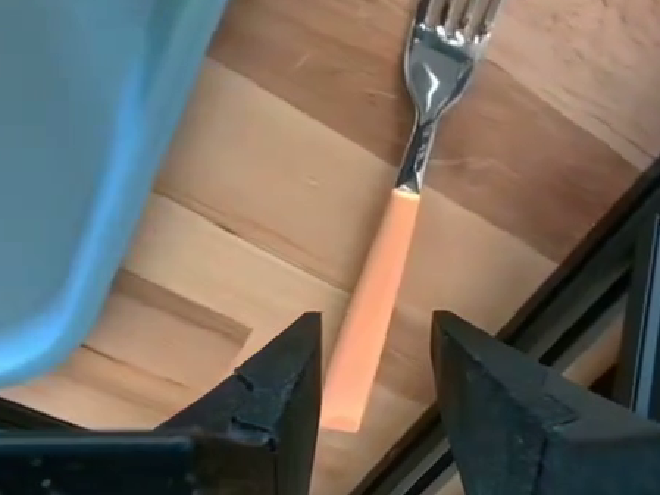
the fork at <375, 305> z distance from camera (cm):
19.0
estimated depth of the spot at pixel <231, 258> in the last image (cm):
18.6
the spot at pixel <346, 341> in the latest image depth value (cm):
19.9
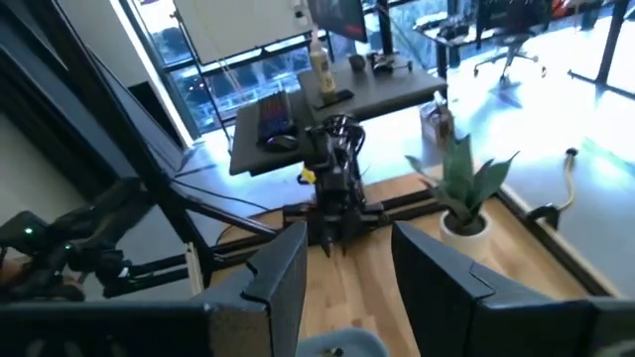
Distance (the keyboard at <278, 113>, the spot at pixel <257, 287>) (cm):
129.5
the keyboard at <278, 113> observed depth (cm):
131.3
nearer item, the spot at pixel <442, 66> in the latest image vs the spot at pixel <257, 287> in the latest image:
spot at pixel <257, 287> in the latest image
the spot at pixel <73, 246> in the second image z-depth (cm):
70.1
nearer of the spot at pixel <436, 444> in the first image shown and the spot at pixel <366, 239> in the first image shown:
spot at pixel <366, 239> in the first image shown
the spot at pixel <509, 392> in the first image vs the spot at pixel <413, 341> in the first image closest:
spot at pixel <509, 392> in the first image
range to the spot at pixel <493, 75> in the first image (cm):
15.5
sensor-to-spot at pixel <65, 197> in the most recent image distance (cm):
238.6
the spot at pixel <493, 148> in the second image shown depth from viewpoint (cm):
238.6
